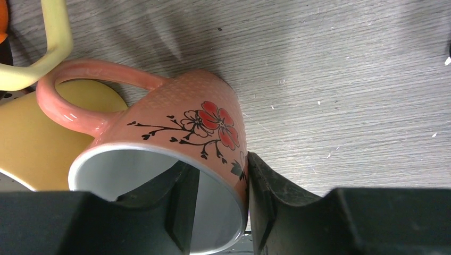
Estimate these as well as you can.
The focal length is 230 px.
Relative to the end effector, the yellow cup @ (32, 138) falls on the left.
